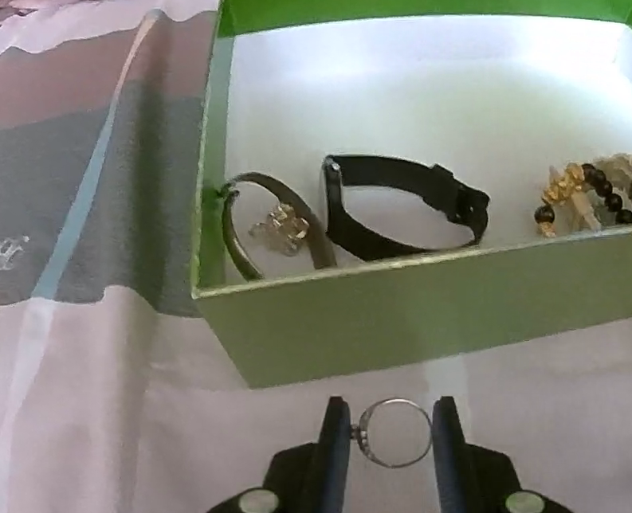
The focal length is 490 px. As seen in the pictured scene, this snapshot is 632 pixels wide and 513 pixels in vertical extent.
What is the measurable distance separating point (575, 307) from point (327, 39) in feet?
0.687

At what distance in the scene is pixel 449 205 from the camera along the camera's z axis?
0.721ft

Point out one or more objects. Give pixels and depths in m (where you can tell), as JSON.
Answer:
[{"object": "silver ring", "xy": [367, 427]}, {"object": "open green box", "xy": [469, 315], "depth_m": 0.158}, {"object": "grey bangle", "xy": [276, 225]}, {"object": "black watch", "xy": [406, 211], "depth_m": 0.229}]

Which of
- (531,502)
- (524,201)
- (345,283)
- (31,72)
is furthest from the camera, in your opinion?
(31,72)

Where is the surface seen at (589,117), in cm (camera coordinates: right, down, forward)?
(16.6, -9.0, 26.2)

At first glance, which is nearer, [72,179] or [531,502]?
[531,502]

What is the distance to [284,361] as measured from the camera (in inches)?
6.62

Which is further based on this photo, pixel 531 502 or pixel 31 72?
pixel 31 72

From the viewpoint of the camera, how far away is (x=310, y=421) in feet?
0.577

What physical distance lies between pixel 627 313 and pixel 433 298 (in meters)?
0.105

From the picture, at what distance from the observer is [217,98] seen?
20.0 centimetres

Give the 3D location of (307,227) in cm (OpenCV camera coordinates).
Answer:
(-0.4, -1.3, 21.5)

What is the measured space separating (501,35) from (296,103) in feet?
0.459

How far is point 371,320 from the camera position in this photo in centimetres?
15.1

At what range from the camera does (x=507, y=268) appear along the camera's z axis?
135mm

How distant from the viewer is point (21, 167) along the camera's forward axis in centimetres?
28.4

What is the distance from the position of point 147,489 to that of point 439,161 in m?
0.205

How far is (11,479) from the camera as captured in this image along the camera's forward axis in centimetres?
16.7
